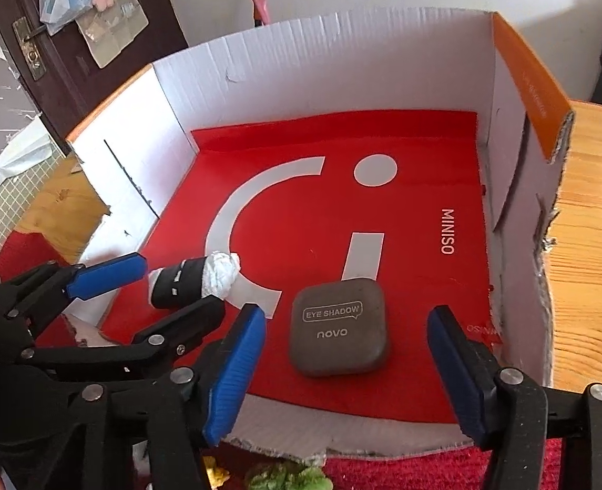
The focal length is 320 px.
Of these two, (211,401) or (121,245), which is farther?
(121,245)

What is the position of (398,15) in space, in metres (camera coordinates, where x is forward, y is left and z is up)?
(0.163, -0.058, 0.146)

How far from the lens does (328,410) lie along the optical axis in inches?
5.55

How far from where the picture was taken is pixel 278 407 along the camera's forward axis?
14.6cm

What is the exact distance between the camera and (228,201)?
25.6 cm

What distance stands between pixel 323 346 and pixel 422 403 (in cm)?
5.3

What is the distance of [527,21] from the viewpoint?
0.694m

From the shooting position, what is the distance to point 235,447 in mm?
135

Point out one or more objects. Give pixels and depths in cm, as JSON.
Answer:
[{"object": "grey eye-shadow case", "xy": [339, 335], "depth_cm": 14.5}]

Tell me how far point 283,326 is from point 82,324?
0.146 metres

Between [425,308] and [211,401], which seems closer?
[211,401]

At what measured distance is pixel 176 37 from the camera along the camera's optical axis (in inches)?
50.35

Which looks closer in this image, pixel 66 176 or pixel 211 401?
pixel 211 401

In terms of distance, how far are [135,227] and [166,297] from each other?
9.6 cm

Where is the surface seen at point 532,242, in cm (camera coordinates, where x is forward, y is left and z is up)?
(11.0, -9.6, 0.0)

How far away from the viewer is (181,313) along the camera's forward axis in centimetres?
13.8

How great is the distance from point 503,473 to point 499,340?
10.5cm

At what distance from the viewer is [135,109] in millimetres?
229
